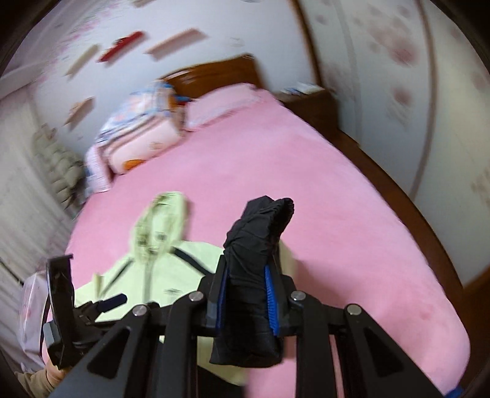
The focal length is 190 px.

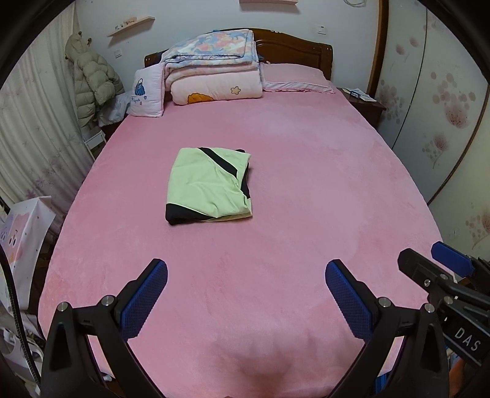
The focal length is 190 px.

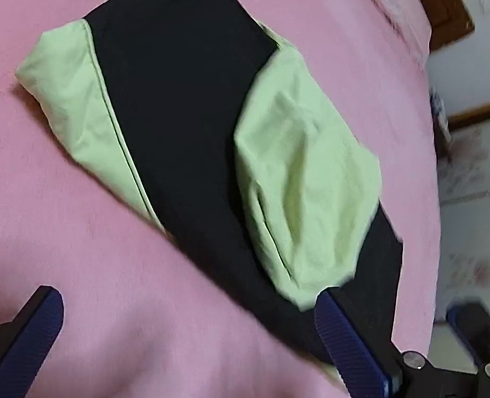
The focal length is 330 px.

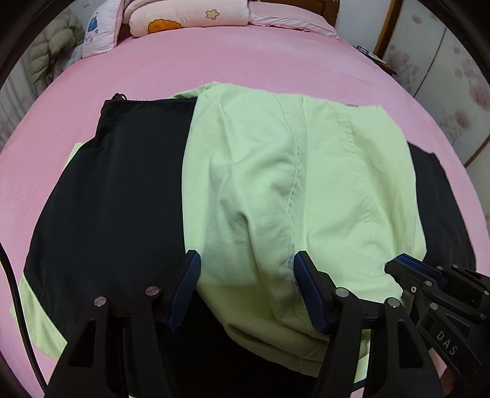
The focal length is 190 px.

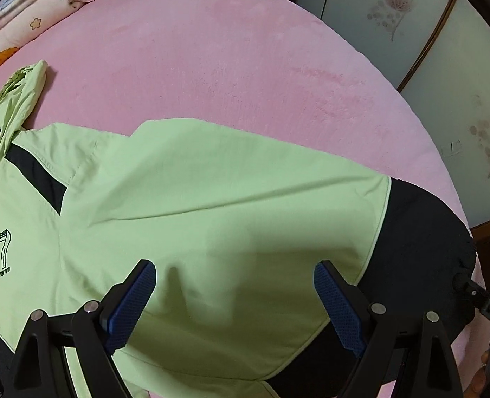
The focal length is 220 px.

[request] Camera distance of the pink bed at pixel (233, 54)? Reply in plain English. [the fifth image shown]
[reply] Estimated at 24 cm.
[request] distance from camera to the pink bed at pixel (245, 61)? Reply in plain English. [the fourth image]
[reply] It's about 32 cm away.
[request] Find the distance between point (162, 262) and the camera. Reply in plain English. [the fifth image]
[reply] 13 cm or so.
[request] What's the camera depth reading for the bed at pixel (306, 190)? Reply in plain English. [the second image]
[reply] It's about 62 cm away.
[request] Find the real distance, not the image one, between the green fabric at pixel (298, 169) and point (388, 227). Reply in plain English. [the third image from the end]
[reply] About 29 cm, straight-line.
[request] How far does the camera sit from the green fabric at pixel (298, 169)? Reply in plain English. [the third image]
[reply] Somewhere near 29 cm.
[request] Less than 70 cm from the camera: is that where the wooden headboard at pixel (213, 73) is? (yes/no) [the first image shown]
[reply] No
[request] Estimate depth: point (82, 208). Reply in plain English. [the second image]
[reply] 63 cm.
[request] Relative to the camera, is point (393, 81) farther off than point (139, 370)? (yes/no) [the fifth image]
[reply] Yes
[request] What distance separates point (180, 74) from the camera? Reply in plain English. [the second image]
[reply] Looks like 96 cm.
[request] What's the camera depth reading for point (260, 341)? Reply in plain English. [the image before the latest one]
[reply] I'd say 9 cm.
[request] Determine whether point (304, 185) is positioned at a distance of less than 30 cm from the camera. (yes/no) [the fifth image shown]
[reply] Yes
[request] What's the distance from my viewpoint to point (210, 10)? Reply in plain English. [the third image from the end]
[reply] Somewhere near 31 cm.
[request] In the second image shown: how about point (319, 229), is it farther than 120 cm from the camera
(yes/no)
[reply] No
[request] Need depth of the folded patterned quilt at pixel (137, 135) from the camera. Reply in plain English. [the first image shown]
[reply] Roughly 107 cm from the viewpoint.
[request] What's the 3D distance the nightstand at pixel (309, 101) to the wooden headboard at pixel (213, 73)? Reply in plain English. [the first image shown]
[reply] ~86 cm
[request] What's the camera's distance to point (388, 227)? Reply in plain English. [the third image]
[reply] The camera is 50 cm from point (388, 227).
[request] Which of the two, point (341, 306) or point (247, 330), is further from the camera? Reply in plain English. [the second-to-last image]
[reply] I think point (247, 330).
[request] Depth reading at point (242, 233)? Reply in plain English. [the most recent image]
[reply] 14 cm.
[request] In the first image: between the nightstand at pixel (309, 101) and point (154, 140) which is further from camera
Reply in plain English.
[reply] My answer is the nightstand at pixel (309, 101).
